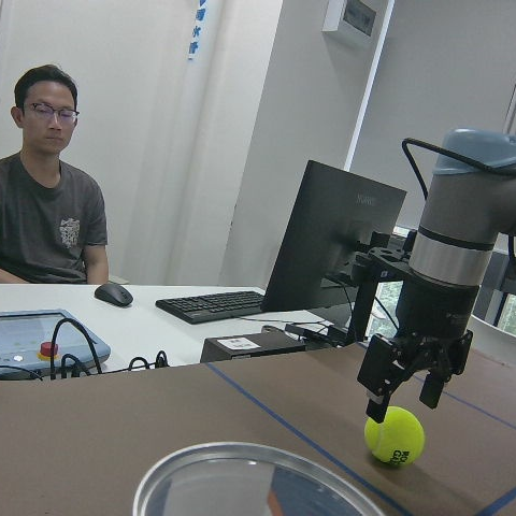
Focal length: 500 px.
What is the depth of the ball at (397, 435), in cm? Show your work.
Actual size ~ 6.6 cm
Endpoints: (371, 450), (420, 423)
Size in pixels = sqrt((420 - 371)**2 + (450 - 423)**2) = 56 px
Depth = focal length * actual size / size in pixels = 500 * 6.6 / 56 = 58.9 cm
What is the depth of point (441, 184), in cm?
47.6
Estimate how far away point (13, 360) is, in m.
0.803
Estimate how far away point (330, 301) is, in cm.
117.8
